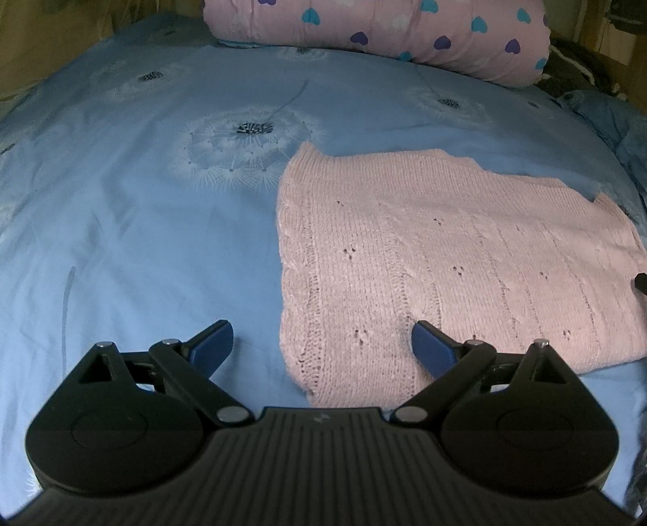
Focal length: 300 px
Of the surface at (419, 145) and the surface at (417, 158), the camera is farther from the surface at (419, 145).
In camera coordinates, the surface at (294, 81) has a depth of 44.4 cm.
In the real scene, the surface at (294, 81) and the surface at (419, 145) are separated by 25.4 cm, point to point.
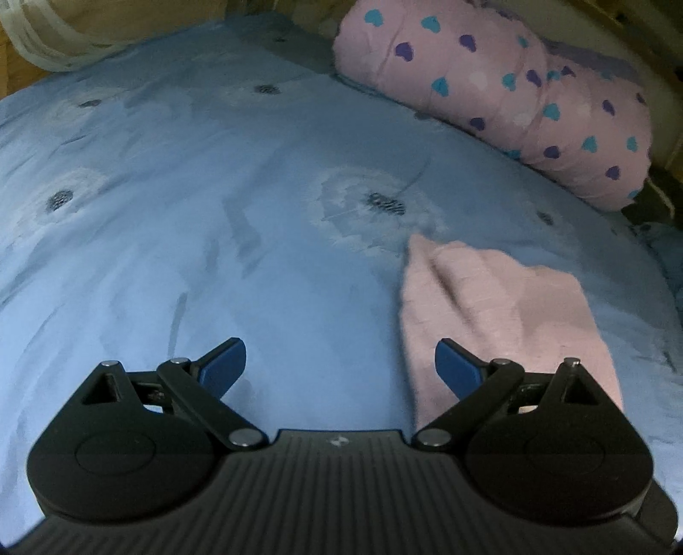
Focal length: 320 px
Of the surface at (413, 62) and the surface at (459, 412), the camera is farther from the surface at (413, 62).
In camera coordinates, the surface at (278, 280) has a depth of 25.8 cm.
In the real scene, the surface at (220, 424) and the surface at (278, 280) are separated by 19.6 cm, point to point.
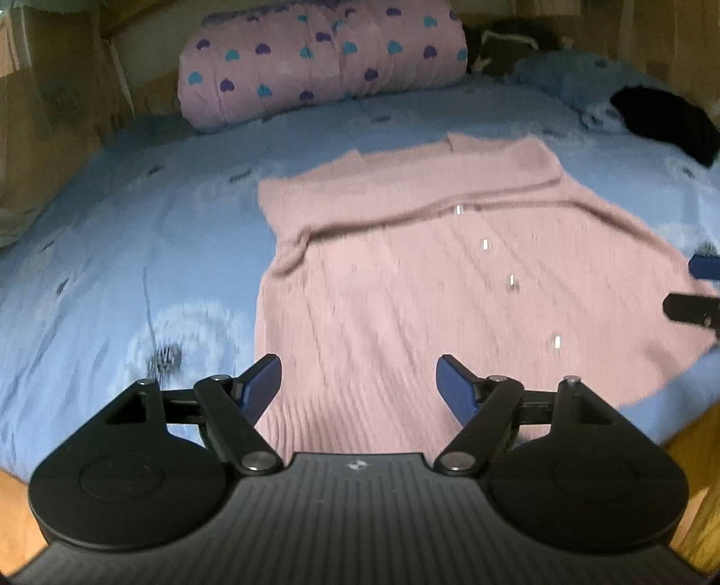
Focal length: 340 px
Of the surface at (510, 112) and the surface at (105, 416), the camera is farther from the surface at (510, 112).
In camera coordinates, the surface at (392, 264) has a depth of 31.9 cm.
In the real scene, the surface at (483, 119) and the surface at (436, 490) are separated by 74.6 cm, point to point.
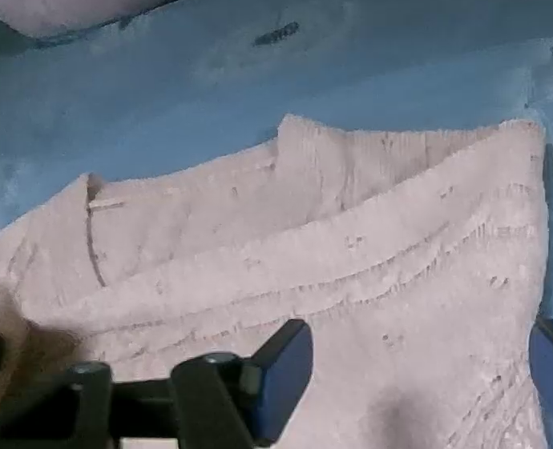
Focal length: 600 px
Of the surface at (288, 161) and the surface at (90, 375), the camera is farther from the surface at (288, 161).
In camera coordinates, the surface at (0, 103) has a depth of 81.4 cm.
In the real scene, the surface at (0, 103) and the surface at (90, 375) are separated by 84.2 cm, point to point.
